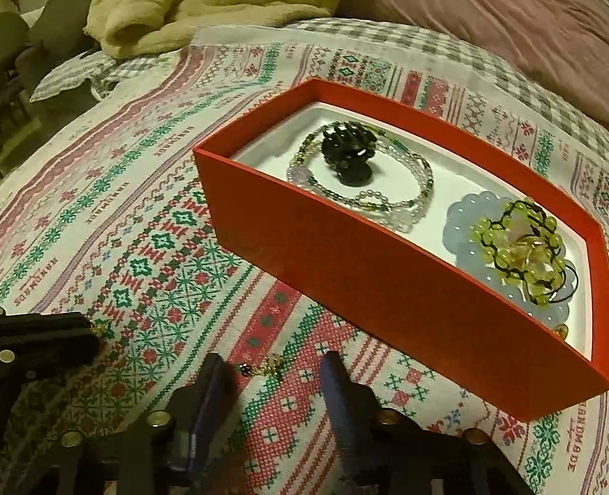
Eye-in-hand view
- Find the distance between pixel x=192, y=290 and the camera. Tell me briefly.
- The photo places pixel x=192, y=290 at a depth of 0.131 meters.
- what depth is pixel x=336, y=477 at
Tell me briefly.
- The z-distance from the camera to pixel x=336, y=477 is 0.085 meters.
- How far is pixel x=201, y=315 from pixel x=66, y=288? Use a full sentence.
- In the real scene, pixel x=201, y=315 and pixel x=66, y=288 are separated by 0.088 meters, point to point.
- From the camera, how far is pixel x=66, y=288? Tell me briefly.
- Along the camera's viewing axis, pixel x=66, y=288 is 0.129 meters out.
